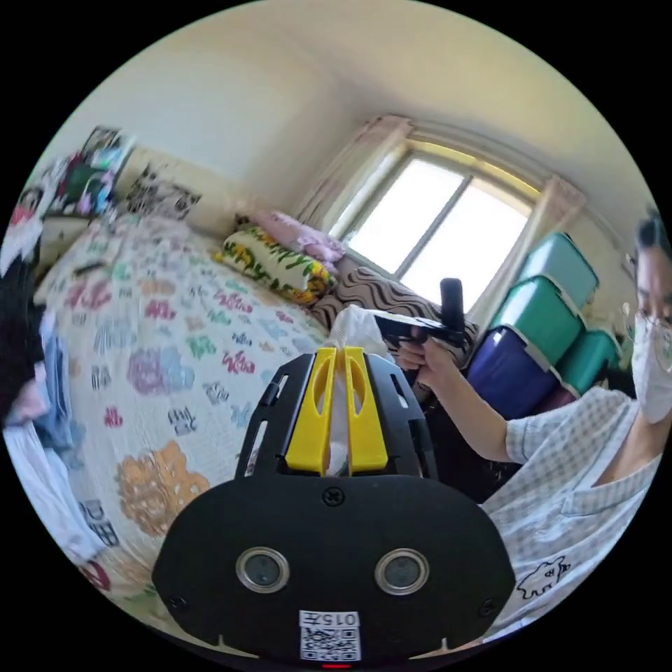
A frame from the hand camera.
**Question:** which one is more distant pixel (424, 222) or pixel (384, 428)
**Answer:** Pixel (424, 222).

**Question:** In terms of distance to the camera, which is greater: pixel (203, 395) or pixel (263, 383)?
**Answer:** Pixel (263, 383).

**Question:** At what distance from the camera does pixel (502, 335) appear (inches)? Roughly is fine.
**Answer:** ~26 inches.

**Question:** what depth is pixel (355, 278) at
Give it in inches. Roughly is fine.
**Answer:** ~51 inches.

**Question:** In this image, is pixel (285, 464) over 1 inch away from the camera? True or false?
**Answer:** True.

